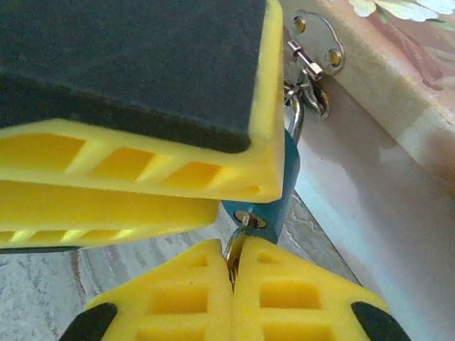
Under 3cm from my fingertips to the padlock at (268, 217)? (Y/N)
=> Y.
